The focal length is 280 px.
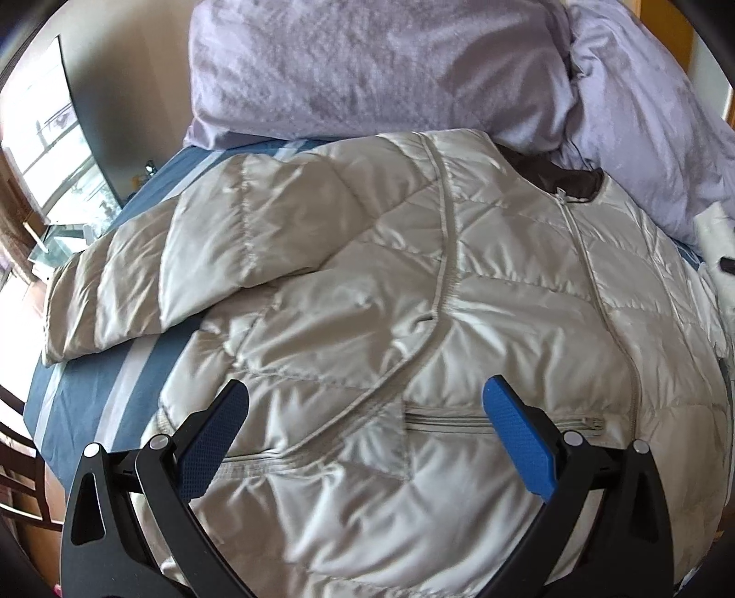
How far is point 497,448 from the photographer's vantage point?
0.344 ft

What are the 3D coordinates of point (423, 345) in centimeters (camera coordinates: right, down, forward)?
(2.9, 2.3, 14.4)

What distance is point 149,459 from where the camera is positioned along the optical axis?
0.170 feet

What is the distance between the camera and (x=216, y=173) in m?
0.224

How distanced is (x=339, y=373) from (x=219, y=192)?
18.4 cm

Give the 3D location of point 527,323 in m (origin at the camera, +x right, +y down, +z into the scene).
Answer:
(0.094, 0.014, 0.148)

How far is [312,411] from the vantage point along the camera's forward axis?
0.122 metres

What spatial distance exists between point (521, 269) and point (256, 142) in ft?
1.196

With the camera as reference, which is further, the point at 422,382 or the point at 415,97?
the point at 415,97

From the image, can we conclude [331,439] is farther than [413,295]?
No

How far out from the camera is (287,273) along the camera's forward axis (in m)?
0.167

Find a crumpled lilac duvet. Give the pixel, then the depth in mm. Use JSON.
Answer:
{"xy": [391, 69], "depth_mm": 244}

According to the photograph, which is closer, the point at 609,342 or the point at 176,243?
the point at 609,342

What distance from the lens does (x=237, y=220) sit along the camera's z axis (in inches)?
7.20

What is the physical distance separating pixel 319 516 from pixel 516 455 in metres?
0.085

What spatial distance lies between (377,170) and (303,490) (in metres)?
0.242

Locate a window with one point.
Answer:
(51,152)

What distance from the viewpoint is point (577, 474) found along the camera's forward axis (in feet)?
0.156

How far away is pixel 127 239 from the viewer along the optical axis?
0.203 metres

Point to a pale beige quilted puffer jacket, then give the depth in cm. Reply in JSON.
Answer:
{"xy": [414, 295], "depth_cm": 16.7}

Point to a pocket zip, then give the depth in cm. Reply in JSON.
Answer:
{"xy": [459, 422], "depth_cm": 11.5}
